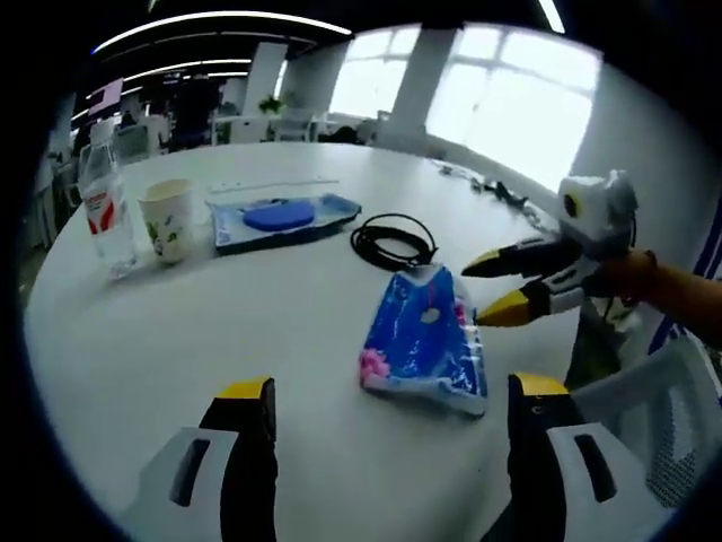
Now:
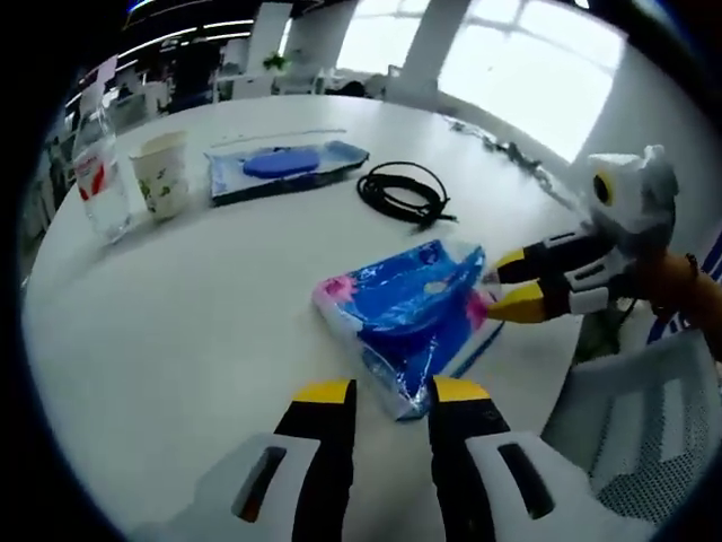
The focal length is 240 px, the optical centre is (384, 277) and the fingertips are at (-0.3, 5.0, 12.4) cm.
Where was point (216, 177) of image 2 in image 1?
[219, 227]
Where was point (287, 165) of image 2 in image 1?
[285, 218]
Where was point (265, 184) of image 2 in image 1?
[265, 237]
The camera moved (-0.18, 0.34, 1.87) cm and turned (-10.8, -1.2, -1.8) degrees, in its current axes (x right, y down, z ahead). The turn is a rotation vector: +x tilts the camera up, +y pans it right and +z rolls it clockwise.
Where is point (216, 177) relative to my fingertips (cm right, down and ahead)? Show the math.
Same point in image 1: (219, 227)
Lens distortion: too large to triangulate
Estimated depth ≈ 20.7 cm
Right of the camera ≈ -19.4 cm
Down from the camera ≈ -11.5 cm
Offset = (right, down, depth) - fingertips = (-19.4, -11.5, 20.7) - (-0.3, 5.0, 12.4) = (-19.1, -16.5, 8.3) cm
Between the fingers? no
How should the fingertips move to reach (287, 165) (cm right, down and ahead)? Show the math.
Same point in image 1: (285, 218)
Lens distortion: too large to triangulate
Estimated depth ≈ 25.9 cm
Right of the camera ≈ -12.3 cm
Down from the camera ≈ -14.1 cm
Offset = (right, down, depth) - fingertips = (-12.3, -14.1, 25.9) - (-0.3, 5.0, 12.4) = (-12.0, -19.1, 13.5) cm
Between the fingers? no
